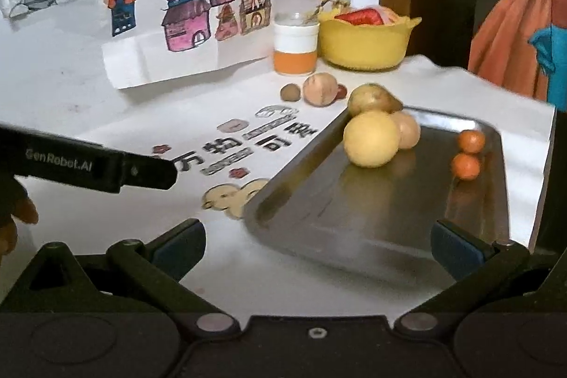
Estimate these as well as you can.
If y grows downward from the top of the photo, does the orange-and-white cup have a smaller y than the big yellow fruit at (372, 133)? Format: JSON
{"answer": "yes"}

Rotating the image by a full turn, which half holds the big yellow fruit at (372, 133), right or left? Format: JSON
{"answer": "right"}

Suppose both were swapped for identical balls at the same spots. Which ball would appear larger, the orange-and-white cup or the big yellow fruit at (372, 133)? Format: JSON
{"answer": "the big yellow fruit"}

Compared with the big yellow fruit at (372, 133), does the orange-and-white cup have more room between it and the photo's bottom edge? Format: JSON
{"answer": "yes"}

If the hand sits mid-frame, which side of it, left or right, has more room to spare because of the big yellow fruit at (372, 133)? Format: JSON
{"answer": "left"}

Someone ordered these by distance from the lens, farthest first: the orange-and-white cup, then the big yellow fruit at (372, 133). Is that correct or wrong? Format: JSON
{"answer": "correct"}

